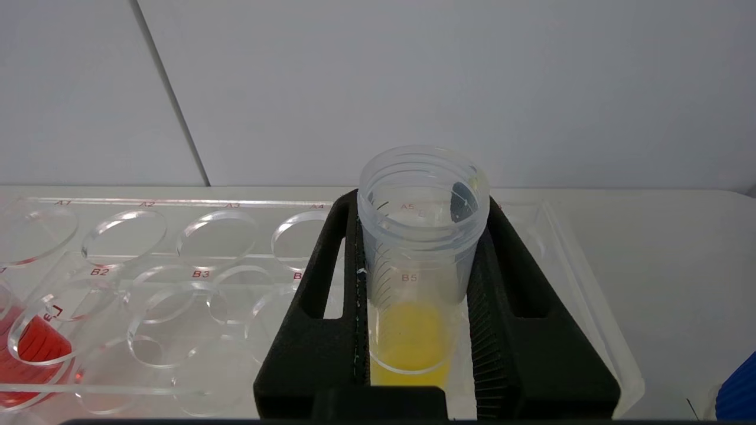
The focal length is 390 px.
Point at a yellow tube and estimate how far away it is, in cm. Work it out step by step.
Pixel: (420, 259)
Edge pixels: (366, 263), (471, 268)
Size in pixels = √((471 − 366)² + (268 − 263)²) = 105 px
True size ≈ 3.2 cm
Distance = focal length × true size ÷ size in pixels = 390 × 3.2 ÷ 105 = 11.9 cm
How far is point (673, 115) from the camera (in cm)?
24.0
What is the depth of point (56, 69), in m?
0.227
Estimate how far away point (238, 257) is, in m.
0.226
